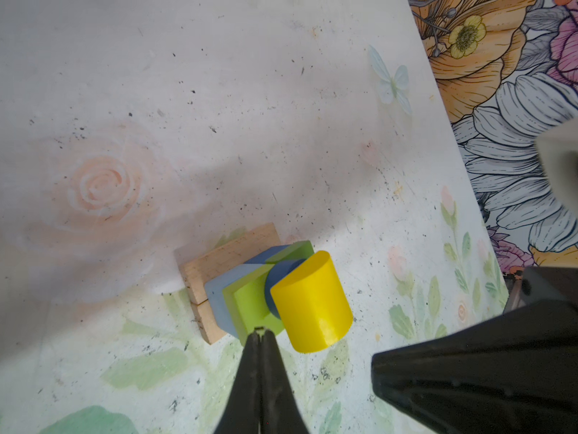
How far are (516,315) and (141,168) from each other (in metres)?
0.207

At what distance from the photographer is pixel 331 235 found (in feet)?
0.820

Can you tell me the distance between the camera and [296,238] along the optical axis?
0.730 ft

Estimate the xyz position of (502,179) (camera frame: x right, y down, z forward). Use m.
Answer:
(0.436, -0.072, 0.554)

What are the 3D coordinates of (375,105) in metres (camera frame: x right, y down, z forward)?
(0.115, -0.141, 0.340)

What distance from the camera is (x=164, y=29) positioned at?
17.3 centimetres

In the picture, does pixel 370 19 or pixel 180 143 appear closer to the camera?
pixel 180 143

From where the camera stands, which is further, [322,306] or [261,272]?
[261,272]

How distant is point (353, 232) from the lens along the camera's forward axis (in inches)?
10.72

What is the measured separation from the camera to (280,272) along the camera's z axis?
0.123 metres

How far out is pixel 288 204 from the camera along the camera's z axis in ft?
0.730

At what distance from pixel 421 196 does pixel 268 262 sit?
12.44 inches

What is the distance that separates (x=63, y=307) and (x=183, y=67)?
0.170 m

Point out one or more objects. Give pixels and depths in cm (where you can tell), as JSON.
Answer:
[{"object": "blue cylinder", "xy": [276, 276]}, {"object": "yellow half-round", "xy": [312, 300], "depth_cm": 10.6}]

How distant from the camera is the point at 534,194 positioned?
1.744ft

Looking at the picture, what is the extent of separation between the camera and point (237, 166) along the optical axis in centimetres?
19.5

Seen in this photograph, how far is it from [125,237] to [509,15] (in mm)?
677

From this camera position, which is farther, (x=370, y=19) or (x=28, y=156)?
(x=370, y=19)
